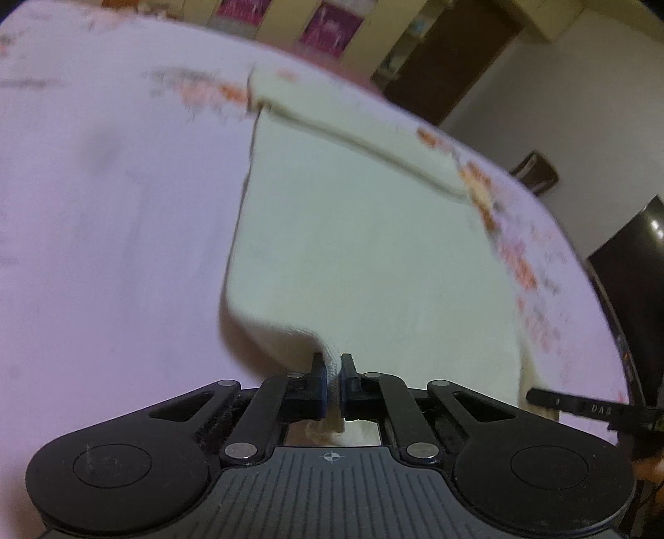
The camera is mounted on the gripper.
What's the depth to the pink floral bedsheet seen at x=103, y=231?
Roughly 15.5 cm.

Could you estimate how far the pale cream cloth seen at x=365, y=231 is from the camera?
Roughly 27.2 cm.

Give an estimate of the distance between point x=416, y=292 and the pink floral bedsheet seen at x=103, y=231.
Roughly 24.3 cm.

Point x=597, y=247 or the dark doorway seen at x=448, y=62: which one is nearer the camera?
Point x=597, y=247.

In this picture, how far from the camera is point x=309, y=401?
Roughly 9.3 cm.

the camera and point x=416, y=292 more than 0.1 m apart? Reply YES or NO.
YES.

